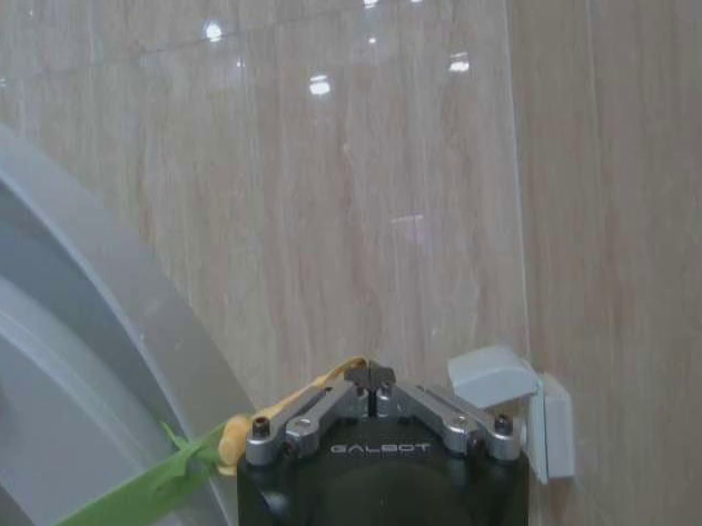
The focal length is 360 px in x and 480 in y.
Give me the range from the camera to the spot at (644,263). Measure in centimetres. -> about 31.1 centimetres
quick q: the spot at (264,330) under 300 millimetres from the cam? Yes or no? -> no
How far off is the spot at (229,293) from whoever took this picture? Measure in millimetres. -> about 666 millimetres
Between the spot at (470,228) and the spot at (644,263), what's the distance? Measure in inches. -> about 11.6 inches
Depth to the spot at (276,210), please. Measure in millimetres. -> about 653 millimetres
